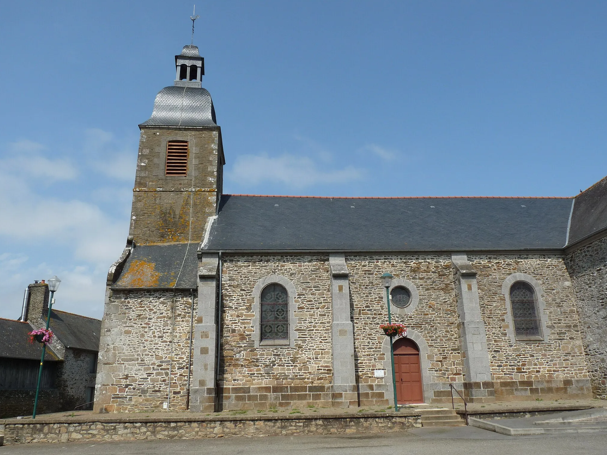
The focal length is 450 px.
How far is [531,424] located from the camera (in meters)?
10.3

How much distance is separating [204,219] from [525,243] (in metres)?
11.4

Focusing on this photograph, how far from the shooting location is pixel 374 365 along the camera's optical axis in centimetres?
1395

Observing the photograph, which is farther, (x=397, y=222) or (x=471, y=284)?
(x=397, y=222)

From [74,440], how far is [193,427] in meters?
2.73

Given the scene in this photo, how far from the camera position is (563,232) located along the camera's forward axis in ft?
54.0

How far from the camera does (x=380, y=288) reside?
1475 cm

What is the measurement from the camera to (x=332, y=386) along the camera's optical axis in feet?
43.9

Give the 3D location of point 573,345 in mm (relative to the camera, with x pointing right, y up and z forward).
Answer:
(8721, -3824, 14687)

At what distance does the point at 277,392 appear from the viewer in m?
13.5

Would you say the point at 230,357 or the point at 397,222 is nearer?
the point at 230,357

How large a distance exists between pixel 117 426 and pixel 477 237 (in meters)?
12.6

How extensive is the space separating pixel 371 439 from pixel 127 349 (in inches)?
308

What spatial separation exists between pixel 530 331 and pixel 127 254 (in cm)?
1368

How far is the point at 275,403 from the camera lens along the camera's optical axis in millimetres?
13362

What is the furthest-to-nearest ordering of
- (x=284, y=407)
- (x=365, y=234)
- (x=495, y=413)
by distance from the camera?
(x=365, y=234), (x=284, y=407), (x=495, y=413)

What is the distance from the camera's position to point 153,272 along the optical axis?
1472 cm

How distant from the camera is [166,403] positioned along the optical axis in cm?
1323

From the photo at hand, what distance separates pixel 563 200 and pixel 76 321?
2483 centimetres

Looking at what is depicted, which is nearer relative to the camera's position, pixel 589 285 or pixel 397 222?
pixel 589 285

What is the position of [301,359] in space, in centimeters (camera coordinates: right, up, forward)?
(-7, -402, 1382)

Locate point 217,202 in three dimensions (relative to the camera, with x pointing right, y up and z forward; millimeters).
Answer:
(-3304, 951, 17383)

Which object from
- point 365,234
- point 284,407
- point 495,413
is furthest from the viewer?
point 365,234
